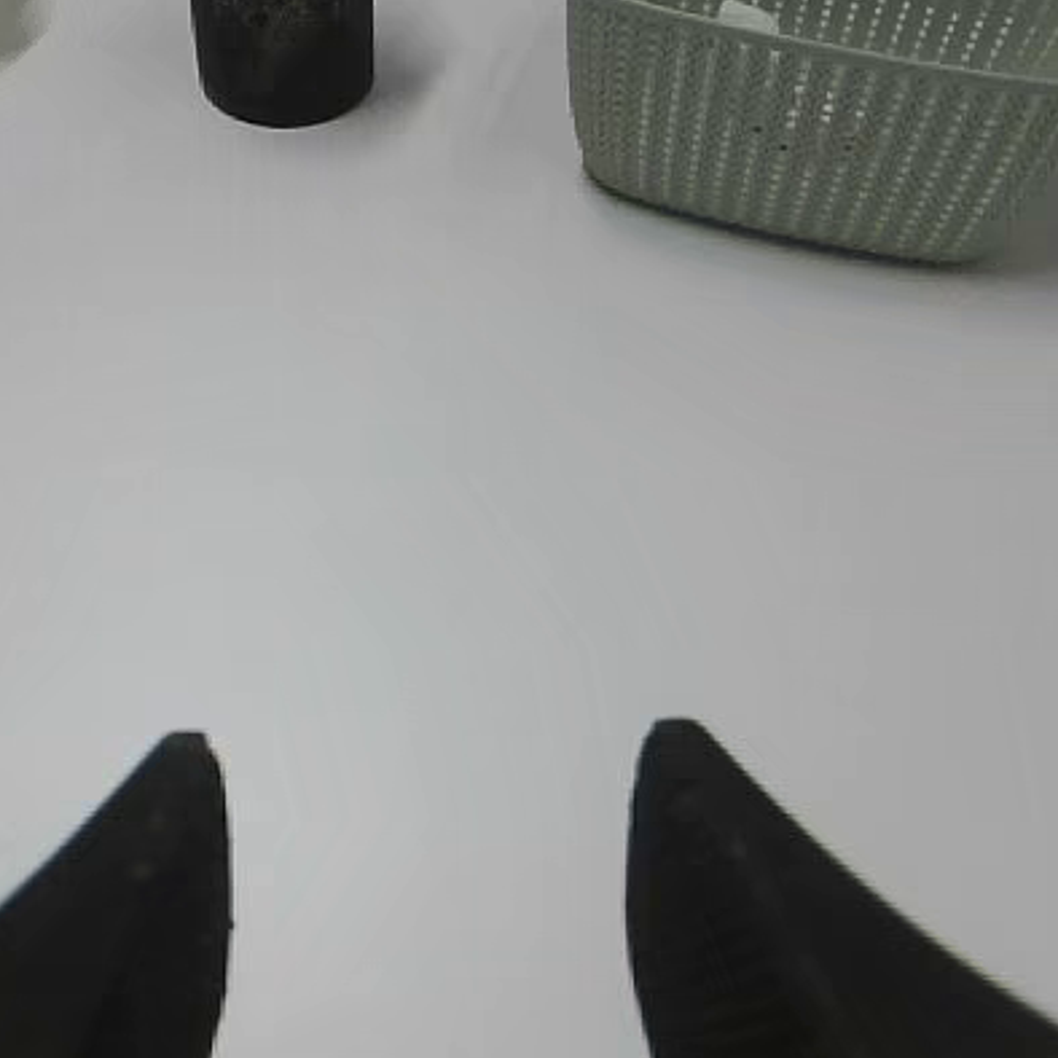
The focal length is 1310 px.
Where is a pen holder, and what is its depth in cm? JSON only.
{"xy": [280, 28], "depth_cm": 52.4}
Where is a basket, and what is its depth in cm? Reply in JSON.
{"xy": [919, 95], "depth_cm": 44.3}
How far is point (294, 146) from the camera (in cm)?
54.2
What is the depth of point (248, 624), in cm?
39.7
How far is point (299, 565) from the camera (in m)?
0.410
